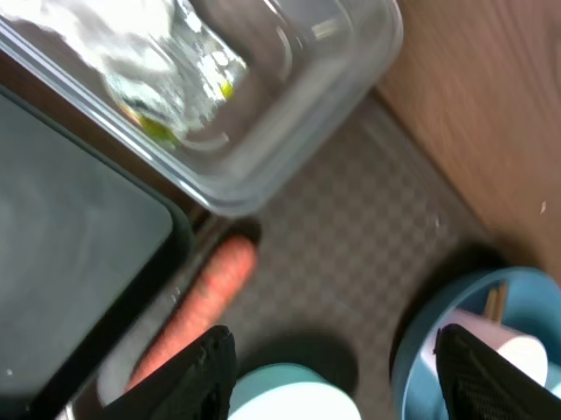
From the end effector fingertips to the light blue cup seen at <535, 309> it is 35.6 cm.
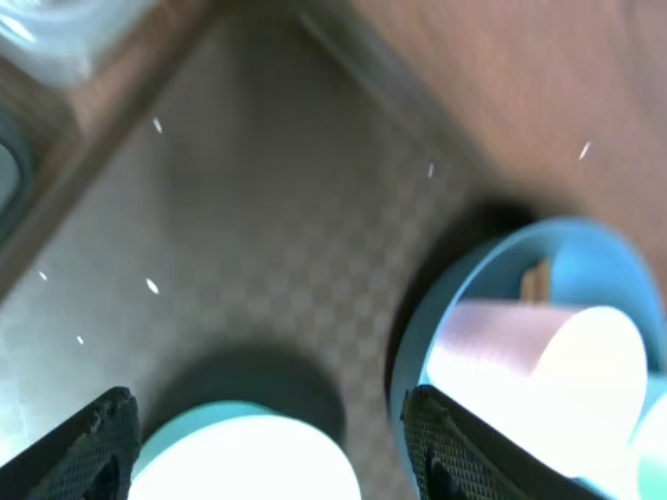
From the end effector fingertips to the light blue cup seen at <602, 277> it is 29.0 cm.
